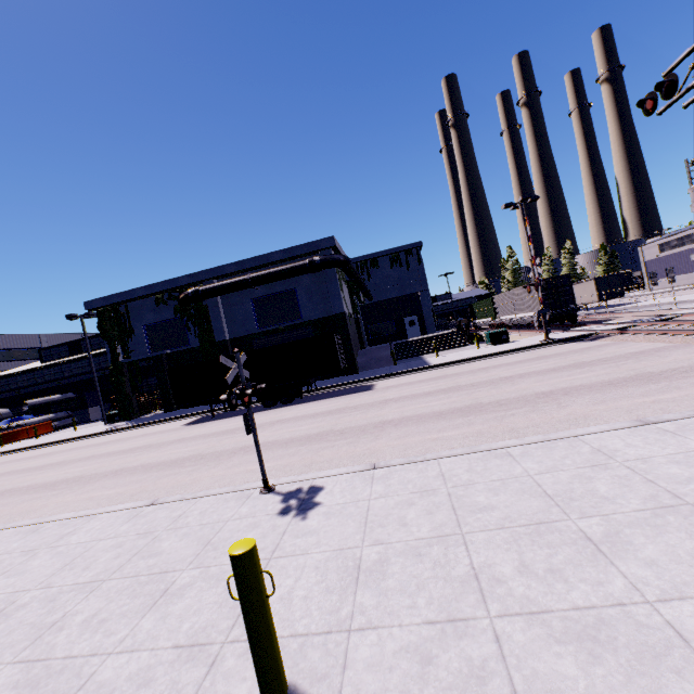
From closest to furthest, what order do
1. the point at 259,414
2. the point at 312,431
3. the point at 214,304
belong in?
1. the point at 312,431
2. the point at 259,414
3. the point at 214,304

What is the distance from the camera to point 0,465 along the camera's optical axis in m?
21.1

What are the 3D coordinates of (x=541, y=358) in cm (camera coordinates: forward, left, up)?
(1722, -966, -56)

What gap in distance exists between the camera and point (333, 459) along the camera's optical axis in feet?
29.1

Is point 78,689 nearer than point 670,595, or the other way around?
point 670,595

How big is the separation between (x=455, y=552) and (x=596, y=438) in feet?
12.7

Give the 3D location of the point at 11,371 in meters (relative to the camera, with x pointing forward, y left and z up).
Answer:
(45.50, 44.01, -3.20)

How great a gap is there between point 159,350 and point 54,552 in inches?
1034

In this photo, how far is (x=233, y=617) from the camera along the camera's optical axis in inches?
144

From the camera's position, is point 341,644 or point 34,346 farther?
point 34,346

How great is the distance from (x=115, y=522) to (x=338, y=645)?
6.24 meters

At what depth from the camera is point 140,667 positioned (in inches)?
129

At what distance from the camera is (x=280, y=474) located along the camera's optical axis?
859 cm

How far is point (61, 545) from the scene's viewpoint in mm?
6477

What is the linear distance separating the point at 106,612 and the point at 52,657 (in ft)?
1.95

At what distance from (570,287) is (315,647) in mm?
30234

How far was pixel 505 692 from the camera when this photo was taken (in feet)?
7.80

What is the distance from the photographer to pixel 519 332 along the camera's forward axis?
30.1 m

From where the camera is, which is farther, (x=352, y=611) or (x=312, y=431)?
(x=312, y=431)

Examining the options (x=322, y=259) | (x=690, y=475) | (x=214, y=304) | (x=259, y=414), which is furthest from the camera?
(x=214, y=304)

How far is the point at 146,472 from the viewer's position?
11.7 metres

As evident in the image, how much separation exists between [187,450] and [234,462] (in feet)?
14.4

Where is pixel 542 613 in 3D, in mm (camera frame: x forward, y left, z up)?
(2918, -1646, -2239)
